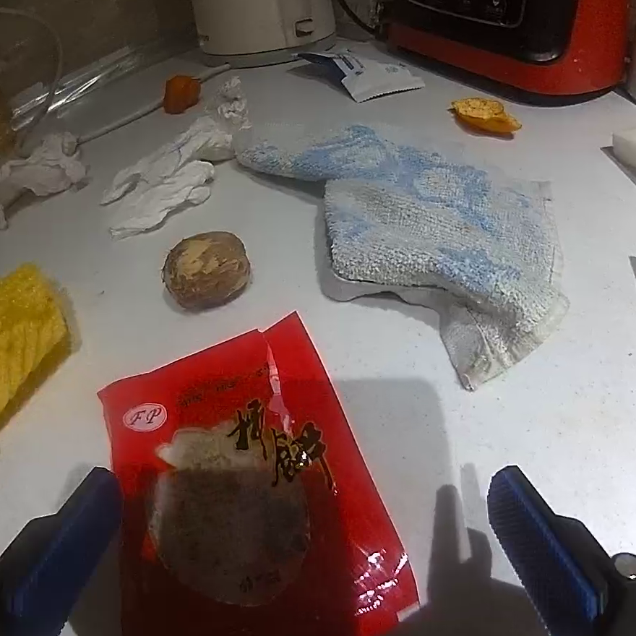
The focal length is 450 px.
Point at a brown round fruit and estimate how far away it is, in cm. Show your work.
Position in the image: (206, 270)
Opposite edges: (164, 285), (247, 257)
Size in pixels = √((247 − 164)² + (285 − 257)²) = 88 px
Physical size ≈ 3.6 cm
Depth = focal length × physical size / size in pixels = 450 × 3.6 / 88 = 18.4 cm
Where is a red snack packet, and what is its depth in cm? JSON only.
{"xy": [248, 500], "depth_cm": 13.1}
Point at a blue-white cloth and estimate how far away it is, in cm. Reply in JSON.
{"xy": [436, 233], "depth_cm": 15.8}
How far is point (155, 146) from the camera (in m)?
0.291
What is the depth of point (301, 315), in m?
0.181
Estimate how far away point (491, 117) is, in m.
0.254
